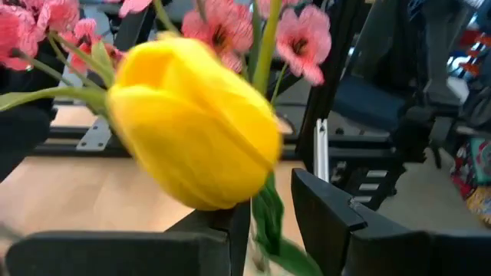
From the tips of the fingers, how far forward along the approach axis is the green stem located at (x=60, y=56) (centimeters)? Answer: 19.3 cm
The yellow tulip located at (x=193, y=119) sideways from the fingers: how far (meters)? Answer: 0.023 m to the left
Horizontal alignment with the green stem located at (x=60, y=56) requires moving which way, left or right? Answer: left
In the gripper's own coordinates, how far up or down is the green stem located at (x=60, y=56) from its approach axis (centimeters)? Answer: 5.1 cm up
